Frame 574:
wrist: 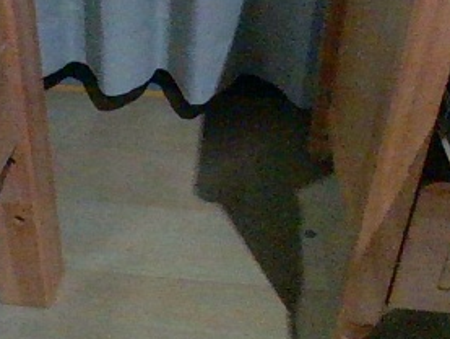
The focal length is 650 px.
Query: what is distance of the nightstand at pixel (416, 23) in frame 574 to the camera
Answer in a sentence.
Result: From where the picture was taken, the nightstand at pixel (416, 23) in frame 574 is about 435 mm away.
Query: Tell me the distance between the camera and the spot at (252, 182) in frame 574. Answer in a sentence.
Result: The z-distance from the camera to the spot at (252, 182) in frame 574 is 929 mm.
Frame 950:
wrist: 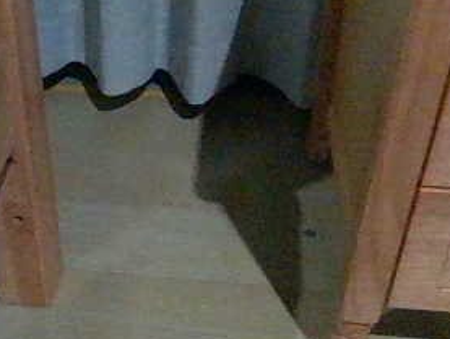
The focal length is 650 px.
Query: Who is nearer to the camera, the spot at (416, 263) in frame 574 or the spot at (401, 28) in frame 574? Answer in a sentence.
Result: Between the spot at (416, 263) in frame 574 and the spot at (401, 28) in frame 574, the one that comes first in depth is the spot at (401, 28) in frame 574.
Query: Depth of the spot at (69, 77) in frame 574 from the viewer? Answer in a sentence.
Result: The distance from the camera to the spot at (69, 77) in frame 574 is 1114 mm.
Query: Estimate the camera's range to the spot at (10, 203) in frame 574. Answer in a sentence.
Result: The distance between the lens and the spot at (10, 203) in frame 574 is 611 mm.
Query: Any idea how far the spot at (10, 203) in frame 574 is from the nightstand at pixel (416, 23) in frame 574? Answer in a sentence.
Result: The vector from the spot at (10, 203) in frame 574 to the nightstand at pixel (416, 23) in frame 574 has a length of 397 mm.
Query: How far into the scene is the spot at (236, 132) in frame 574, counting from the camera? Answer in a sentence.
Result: The z-distance from the camera to the spot at (236, 132) in frame 574 is 1035 mm.
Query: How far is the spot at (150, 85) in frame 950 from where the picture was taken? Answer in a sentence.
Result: The spot at (150, 85) in frame 950 has a depth from the camera of 1108 mm.
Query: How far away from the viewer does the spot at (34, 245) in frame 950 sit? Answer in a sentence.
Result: The camera sees the spot at (34, 245) in frame 950 at a depth of 647 mm.
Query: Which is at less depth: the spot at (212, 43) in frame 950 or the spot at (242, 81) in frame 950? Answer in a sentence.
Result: The spot at (212, 43) in frame 950 and the spot at (242, 81) in frame 950 differ in depth, and the closer of them is the spot at (212, 43) in frame 950.
